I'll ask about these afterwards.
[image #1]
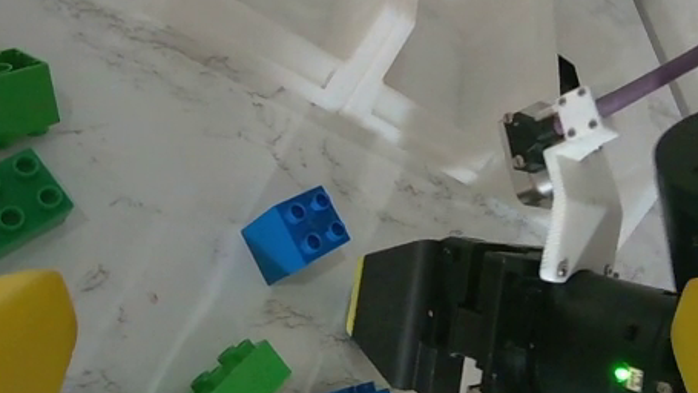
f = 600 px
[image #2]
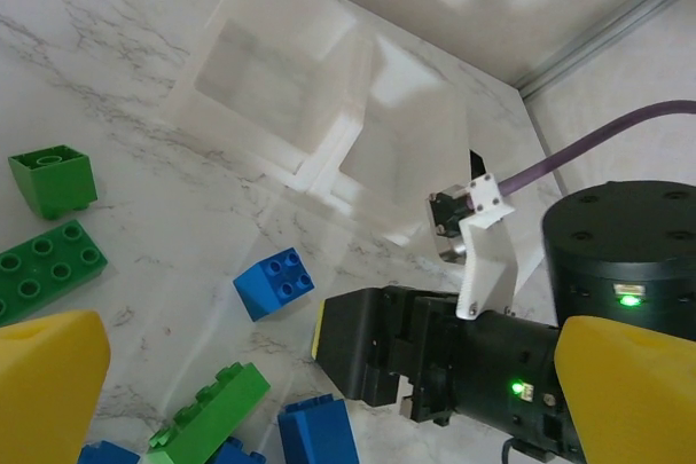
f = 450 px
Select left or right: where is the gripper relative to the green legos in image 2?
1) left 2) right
2)
